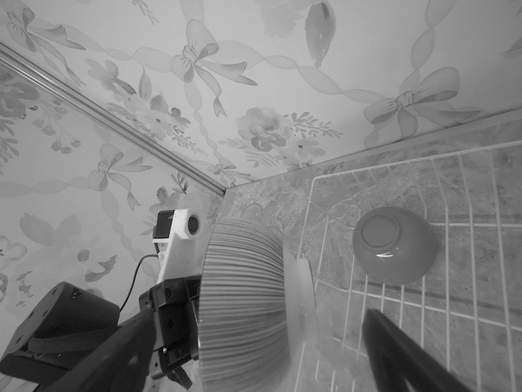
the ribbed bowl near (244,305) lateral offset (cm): 0.6 left
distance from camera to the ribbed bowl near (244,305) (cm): 10.4
